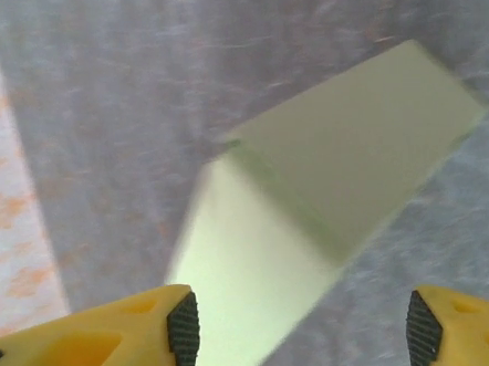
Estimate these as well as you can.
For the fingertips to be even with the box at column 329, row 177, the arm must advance 0.029 meters.
